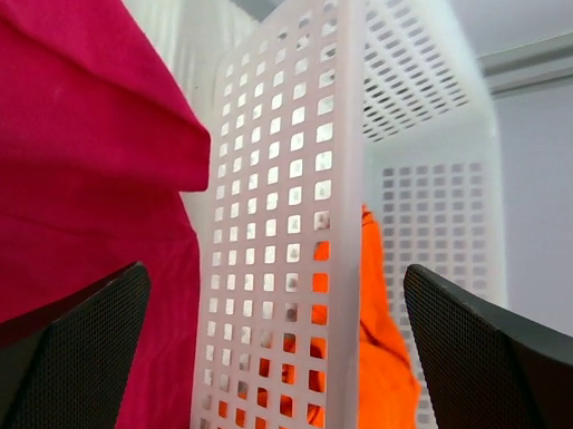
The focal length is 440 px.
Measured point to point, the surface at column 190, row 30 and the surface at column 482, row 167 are 26.8 cm apart.
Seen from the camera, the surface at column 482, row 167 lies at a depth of 37.3 cm.
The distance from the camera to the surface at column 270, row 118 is 18.1 cm.
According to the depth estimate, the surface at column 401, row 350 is 33.7 cm from the camera.
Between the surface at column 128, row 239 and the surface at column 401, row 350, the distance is 24.0 cm.
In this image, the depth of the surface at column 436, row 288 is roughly 12.5 cm.
